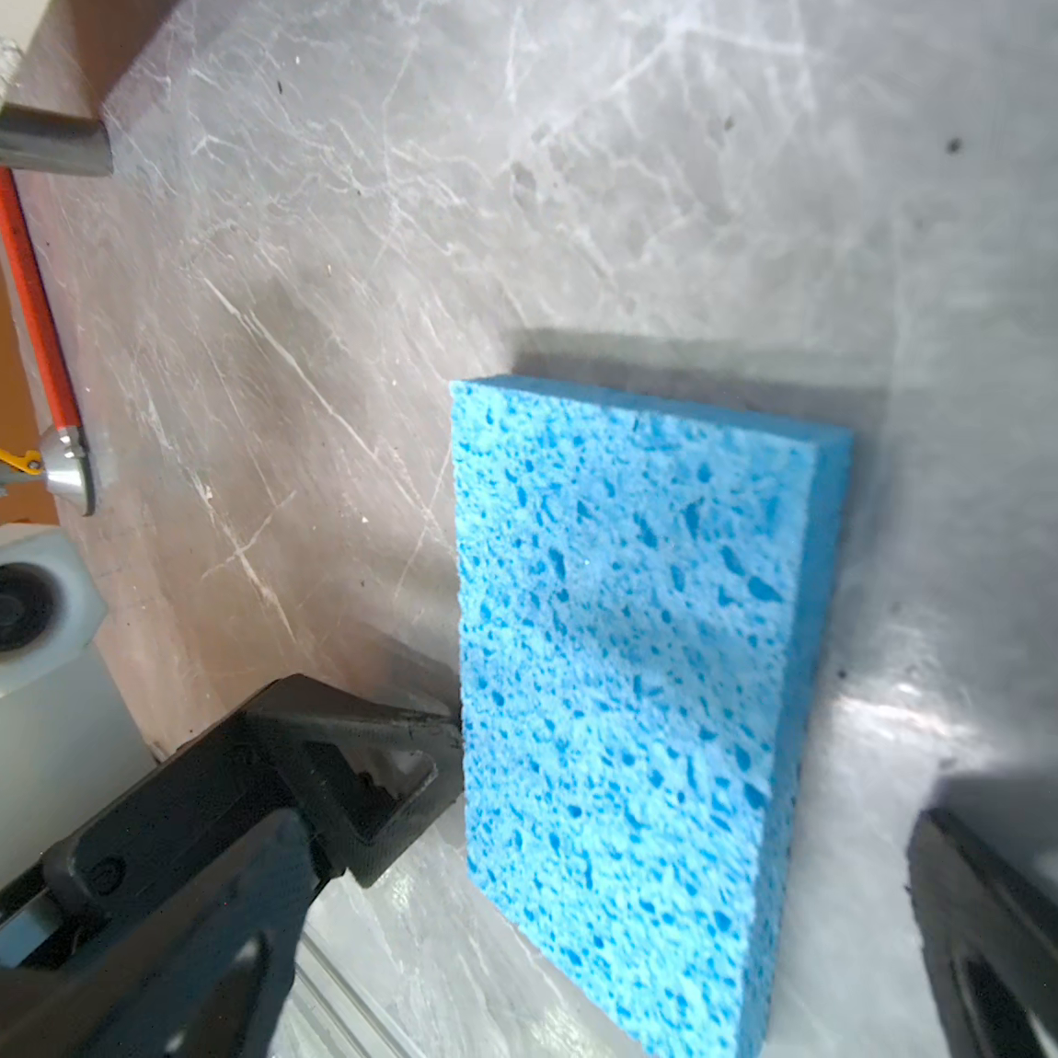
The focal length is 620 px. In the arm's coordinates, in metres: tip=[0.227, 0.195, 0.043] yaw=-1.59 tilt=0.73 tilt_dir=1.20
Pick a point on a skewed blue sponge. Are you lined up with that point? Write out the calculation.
Skewed blue sponge: pixel (649, 519)
Going straight down, the gripper lands at: (680, 782)
Offset right in the image ≈ -0.007 m
Offset up in the image ≈ 0.044 m
Image right, in the arm's axes = (cos(yaw), sin(yaw)) = (cos(-1.59), sin(-1.59)) = (-0.019, -1.000)
Image up, in the arm's axes = (-sin(yaw), cos(yaw)) = (1.000, -0.019)
Move = offset right × image right + offset up × image up = -0.007 × (-0.019, -1.000) + 0.044 × (1.000, -0.019) = (0.044, 0.006) m
Target = tip + move = (0.227, 0.195) + (0.044, 0.006) = (0.271, 0.201) m
Length of the move = √(0.044² + 0.006²) = 0.044 m
Lined up (within 0.02 m)? 0.044 ≥ 0.02, so no
